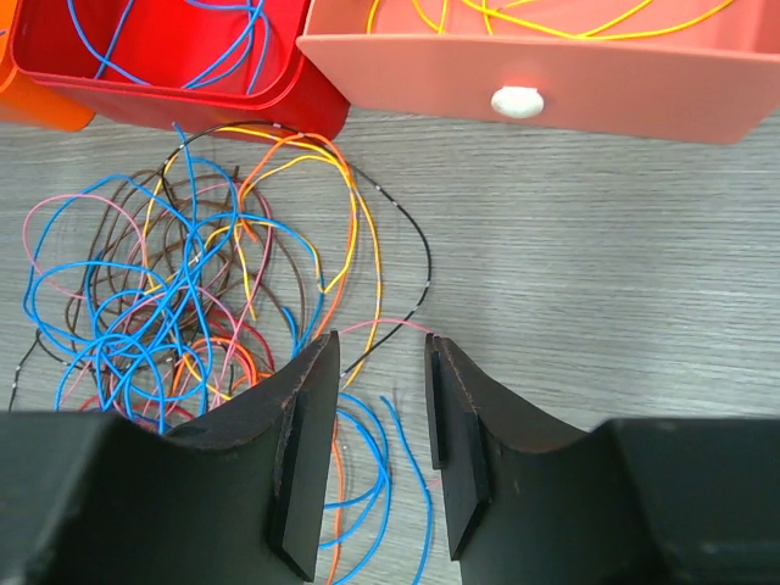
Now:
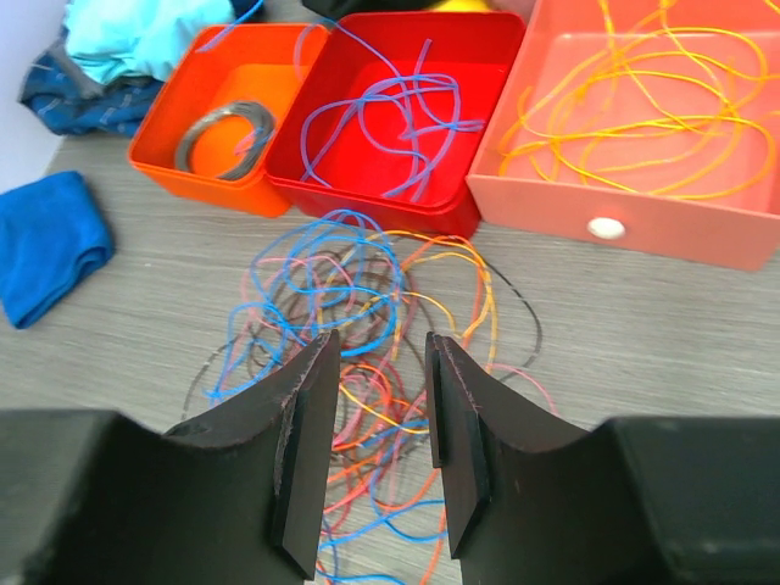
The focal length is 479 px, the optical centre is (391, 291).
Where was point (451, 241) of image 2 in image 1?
[306, 142]
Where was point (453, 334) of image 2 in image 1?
[327, 276]
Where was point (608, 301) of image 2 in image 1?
[529, 209]
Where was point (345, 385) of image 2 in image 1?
[198, 360]
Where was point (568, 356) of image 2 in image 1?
[479, 293]
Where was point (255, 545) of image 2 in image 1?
on the gripper
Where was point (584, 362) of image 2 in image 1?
[500, 300]
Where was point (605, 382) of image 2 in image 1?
[528, 325]
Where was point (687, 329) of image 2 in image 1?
[638, 240]
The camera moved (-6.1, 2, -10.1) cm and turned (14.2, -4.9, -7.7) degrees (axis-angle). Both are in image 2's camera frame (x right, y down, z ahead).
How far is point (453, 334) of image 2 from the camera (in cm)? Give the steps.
In image 1: (327, 276)
Lens distortion: small
With the camera's turn undone = (327, 276) rotated by (-14.2, 4.9, 7.7) degrees = (362, 390)
Disparity in x = 362 - 453 = -91 px
Pixels from centre = 362 - 391 = -29 px
Depth = (focal length * move right - pixels from centre * move ahead) / disparity = (479 * (-6.1) - (-29) * (-10.1)) / (-91) = (-2921.9 - 292.9) / (-91) = -3214.8 / (-91) = 35.3 cm
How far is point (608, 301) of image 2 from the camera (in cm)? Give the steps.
In image 1: (529, 209)
Lens distortion: small
With the camera's turn undone = (529, 209) rotated by (-14.2, 4.9, 7.7) degrees = (576, 350)
Disparity in y = 350 - 301 = 49 px
Pixels from centre = 350 - 291 = 59 px
Depth = (focal length * move down - pixels from centre * move ahead) / disparity = (479 * 2 - 59 * (-10.1)) / 49 = (958 - (-595.9)) / 49 = 1553.9 / 49 = 31.7 cm
